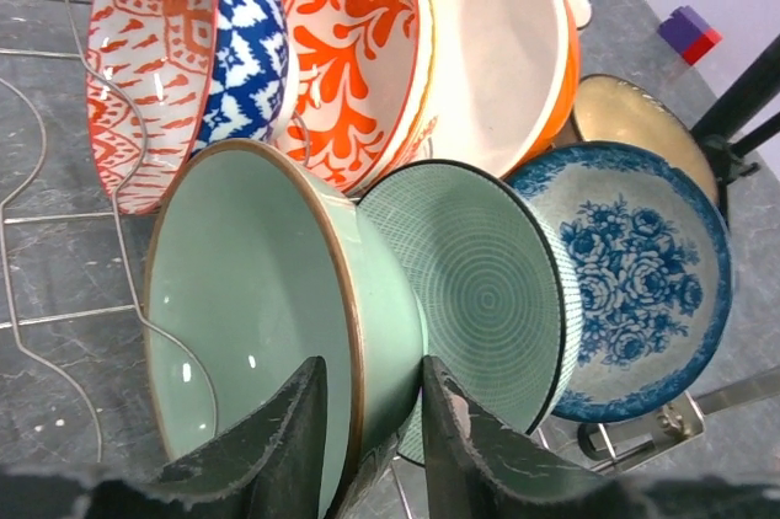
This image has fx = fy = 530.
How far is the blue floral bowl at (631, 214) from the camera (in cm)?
22.8
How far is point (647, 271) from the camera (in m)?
0.237
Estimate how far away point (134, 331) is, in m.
0.237
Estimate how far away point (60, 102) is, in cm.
27.1
